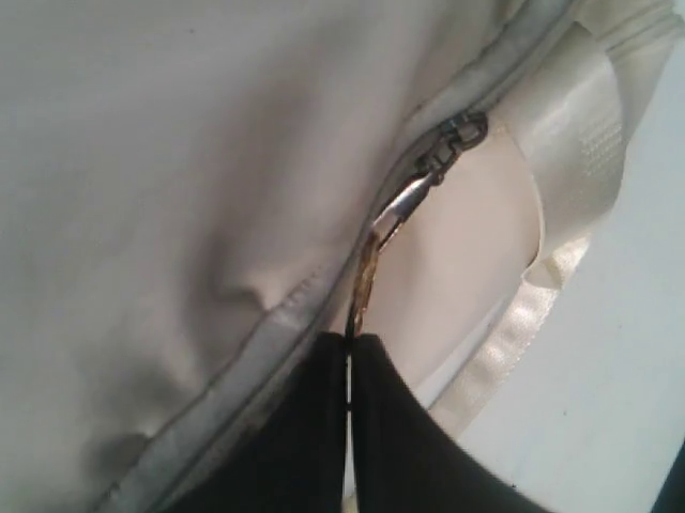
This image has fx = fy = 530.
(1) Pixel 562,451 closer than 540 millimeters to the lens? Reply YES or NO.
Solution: YES.
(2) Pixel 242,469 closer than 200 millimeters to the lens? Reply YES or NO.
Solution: YES.
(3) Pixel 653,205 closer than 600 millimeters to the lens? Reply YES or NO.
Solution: YES.
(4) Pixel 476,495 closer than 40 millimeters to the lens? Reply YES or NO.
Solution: NO.
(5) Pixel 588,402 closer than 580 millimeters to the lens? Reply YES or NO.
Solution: YES.
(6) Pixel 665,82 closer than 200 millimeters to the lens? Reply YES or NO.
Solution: NO.
